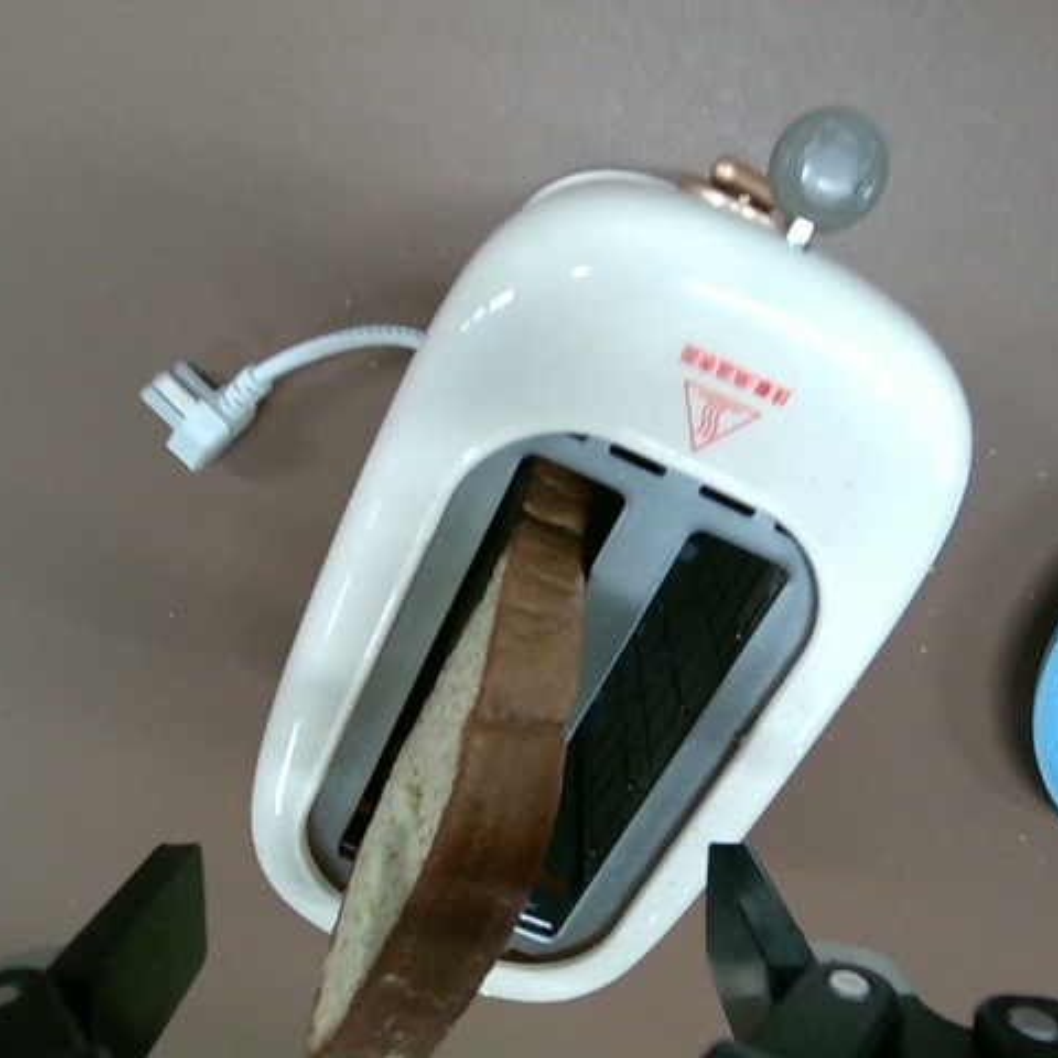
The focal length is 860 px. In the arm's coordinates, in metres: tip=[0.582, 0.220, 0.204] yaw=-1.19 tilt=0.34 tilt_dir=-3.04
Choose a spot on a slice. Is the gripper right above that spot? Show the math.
Slice: pixel (463, 821)
Going straight down, the gripper lands at: (458, 862)
Error right in the picture ≈ 0.005 m
Error up in the picture ≈ 0.025 m
Picture right, in the arm's axes = (cos(yaw), sin(yaw)) = (cos(-1.19), sin(-1.19)) = (0.372, -0.928)
Picture up, in the arm's axes = (-sin(yaw), cos(yaw)) = (0.928, 0.372)
Move = error right × picture right + error up × picture up = 0.005 × (0.372, -0.928) + 0.025 × (0.928, 0.372) = (0.025, 0.005) m
Target = tip + move = (0.582, 0.220) + (0.025, 0.005) = (0.607, 0.225) m
Length of the move = √(0.025² + 0.005²) = 0.025 m
Lined up (within 0.02 m)? 0.025 ≥ 0.02, so no
